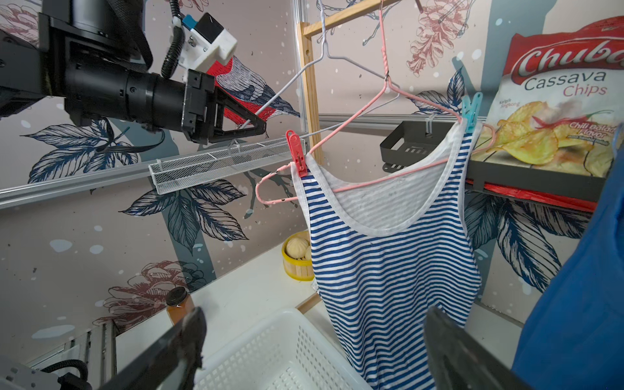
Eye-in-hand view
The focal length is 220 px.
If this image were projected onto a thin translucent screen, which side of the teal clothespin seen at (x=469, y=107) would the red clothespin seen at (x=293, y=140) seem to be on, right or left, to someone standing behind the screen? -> right
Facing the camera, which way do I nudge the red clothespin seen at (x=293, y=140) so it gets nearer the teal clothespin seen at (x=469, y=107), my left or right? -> left
